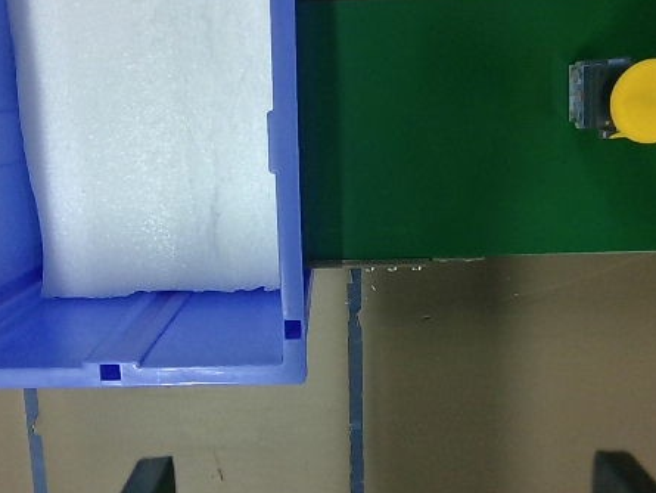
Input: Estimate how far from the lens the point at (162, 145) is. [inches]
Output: Close to 17.0 in.
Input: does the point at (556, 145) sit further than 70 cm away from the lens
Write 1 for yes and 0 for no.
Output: 0
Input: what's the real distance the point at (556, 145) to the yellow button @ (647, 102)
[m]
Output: Approximately 0.069 m.
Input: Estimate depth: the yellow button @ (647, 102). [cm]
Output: 33.1 cm, roughly.
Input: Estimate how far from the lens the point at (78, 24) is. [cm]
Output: The camera is 41.6 cm from the point at (78, 24).
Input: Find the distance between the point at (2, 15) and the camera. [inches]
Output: 16.3 in, roughly.
